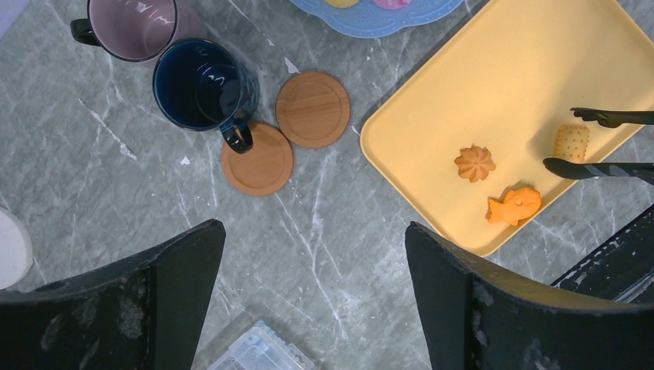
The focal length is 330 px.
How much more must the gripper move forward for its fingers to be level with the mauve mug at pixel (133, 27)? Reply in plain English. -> Along where the gripper points, the separation between its tips and the mauve mug at pixel (133, 27) is 28.8 cm.
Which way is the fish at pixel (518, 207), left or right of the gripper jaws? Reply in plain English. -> To bring the tool in line with the fish at pixel (518, 207), nudge it right.
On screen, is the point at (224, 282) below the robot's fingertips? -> Yes.
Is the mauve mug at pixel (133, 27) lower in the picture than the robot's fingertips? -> No.
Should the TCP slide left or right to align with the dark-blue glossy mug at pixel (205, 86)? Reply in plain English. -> With the gripper as reference, the dark-blue glossy mug at pixel (205, 86) sits to the left.
